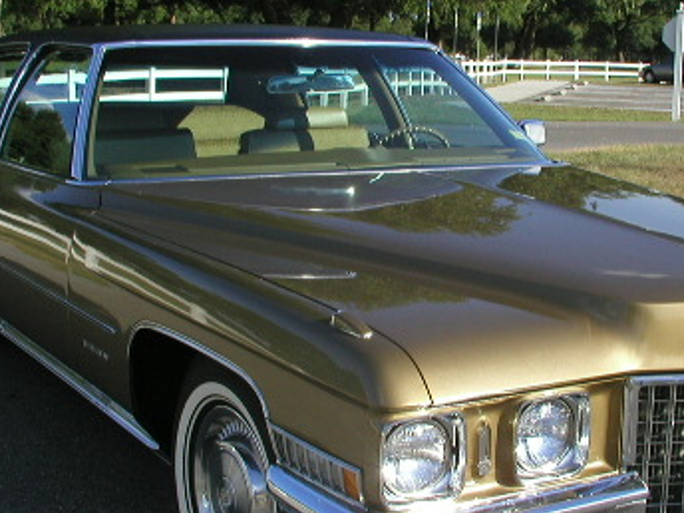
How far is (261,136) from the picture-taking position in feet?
14.0

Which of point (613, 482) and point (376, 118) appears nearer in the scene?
point (613, 482)

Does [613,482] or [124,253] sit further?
[124,253]

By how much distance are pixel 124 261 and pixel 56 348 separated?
0.76m

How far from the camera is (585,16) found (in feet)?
239

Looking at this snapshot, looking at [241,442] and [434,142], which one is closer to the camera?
[241,442]

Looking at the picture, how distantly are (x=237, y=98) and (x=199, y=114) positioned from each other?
162 millimetres

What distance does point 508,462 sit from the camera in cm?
254

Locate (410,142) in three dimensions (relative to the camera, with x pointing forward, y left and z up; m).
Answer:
(4.43, -0.25, 0.42)

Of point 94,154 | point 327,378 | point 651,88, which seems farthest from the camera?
point 651,88

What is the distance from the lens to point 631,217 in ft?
11.5

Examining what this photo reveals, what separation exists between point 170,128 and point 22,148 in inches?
26.8

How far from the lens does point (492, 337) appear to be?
255cm

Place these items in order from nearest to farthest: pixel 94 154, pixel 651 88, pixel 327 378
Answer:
pixel 327 378 < pixel 94 154 < pixel 651 88

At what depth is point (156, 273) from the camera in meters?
3.26

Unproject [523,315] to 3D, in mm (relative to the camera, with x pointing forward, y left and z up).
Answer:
(2676, -409, -132)

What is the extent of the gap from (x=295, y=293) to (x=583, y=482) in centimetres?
80

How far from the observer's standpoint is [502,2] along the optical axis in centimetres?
3249

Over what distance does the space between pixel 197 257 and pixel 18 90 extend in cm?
191

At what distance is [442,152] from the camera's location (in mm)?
4384

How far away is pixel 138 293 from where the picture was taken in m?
3.33

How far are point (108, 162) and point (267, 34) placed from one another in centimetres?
84

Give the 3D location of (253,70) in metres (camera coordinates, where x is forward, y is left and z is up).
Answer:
(4.40, 0.32, 0.67)
